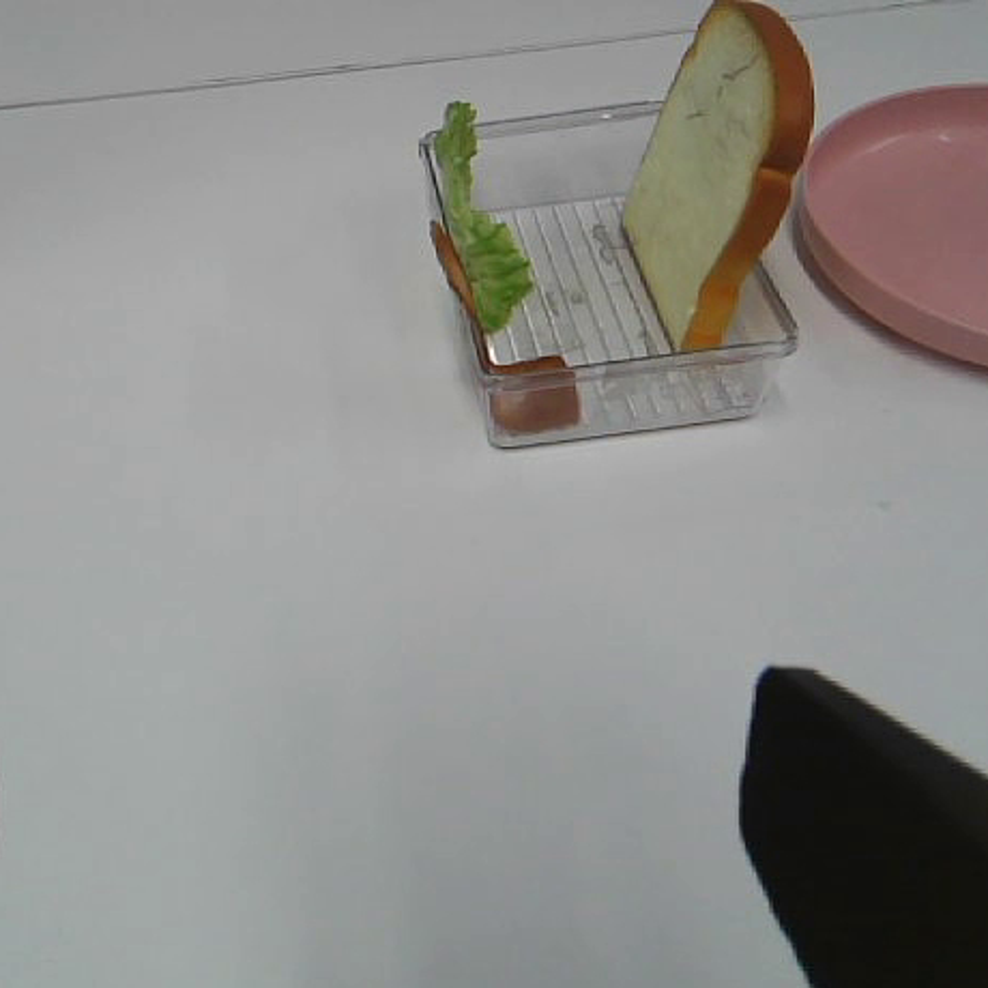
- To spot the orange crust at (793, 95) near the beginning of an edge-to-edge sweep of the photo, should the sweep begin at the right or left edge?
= right
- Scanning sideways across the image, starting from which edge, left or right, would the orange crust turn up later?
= left
